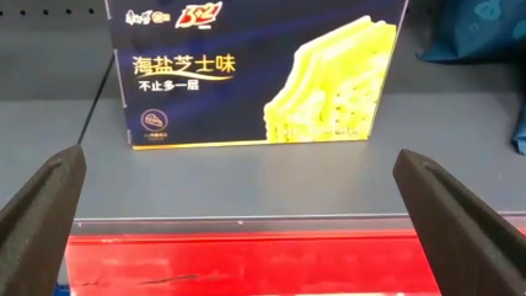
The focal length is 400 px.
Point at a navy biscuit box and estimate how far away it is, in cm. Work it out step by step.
Location: (252, 57)
Endpoints: (116, 59), (393, 49)
Size in the image = √((393 − 116)² + (59 − 49)²) = 277 px
Actual size ≈ 16.7 cm
Depth = focal length × actual size / size in the image = 400 × 16.7 / 277 = 24.1 cm
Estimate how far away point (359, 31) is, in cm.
23.4
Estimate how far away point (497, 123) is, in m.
0.294
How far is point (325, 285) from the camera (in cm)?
22.9
